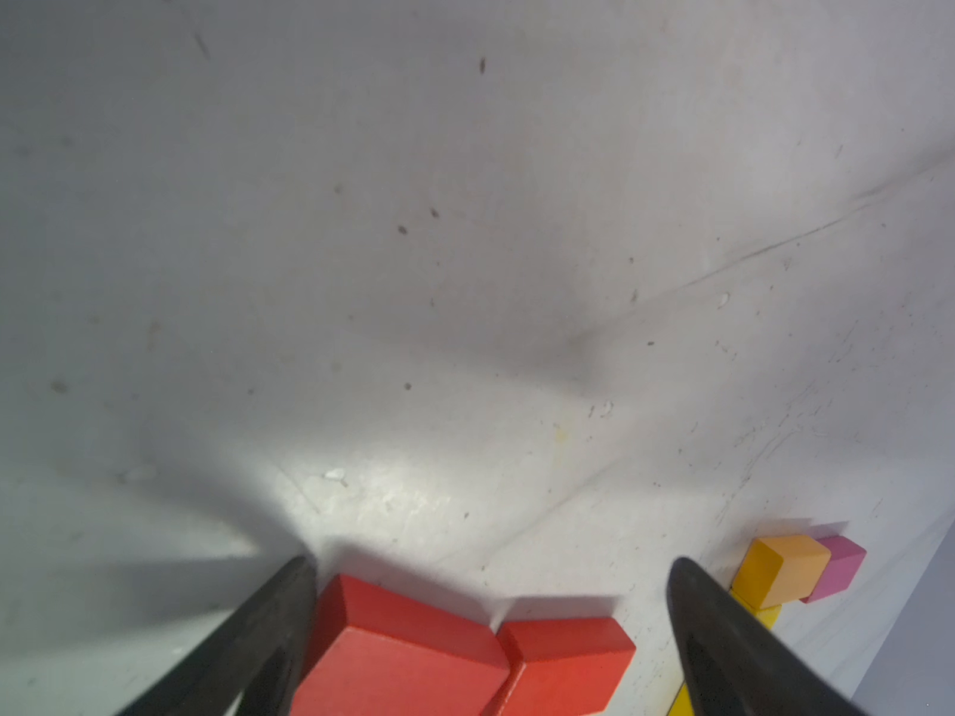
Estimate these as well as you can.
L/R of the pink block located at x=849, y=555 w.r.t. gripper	Right.
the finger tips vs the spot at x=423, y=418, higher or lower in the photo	Lower.
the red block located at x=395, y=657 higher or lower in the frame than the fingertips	Lower.
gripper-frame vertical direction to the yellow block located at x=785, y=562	Down.
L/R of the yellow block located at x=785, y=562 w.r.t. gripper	Right.
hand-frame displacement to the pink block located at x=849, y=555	Right 21.3 cm; down 12.4 cm; forward 10.2 cm.
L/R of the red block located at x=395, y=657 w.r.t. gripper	Left.
